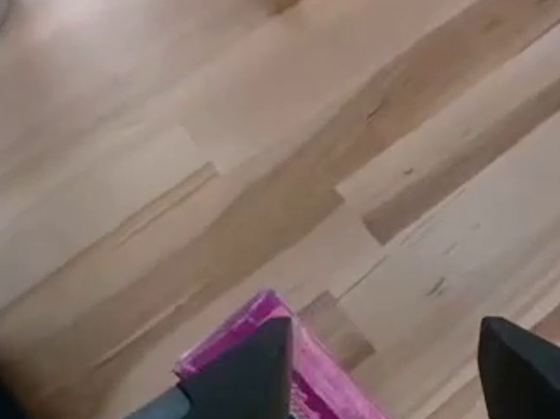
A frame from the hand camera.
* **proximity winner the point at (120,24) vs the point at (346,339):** The point at (346,339).
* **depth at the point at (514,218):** 320 mm.
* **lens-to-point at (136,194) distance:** 328 mm.
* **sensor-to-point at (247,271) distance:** 315 mm.
